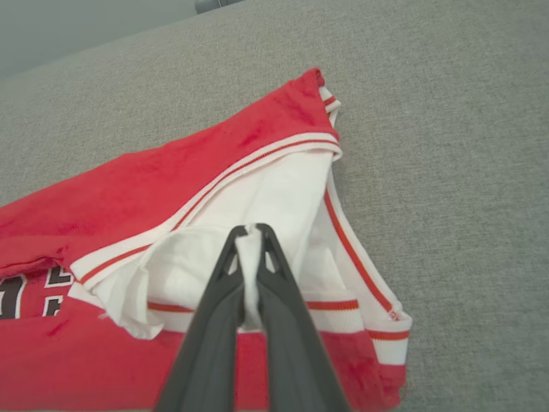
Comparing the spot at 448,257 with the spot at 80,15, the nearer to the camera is the spot at 448,257.
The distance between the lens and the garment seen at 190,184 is 7 in.
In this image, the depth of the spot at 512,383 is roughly 5 in.
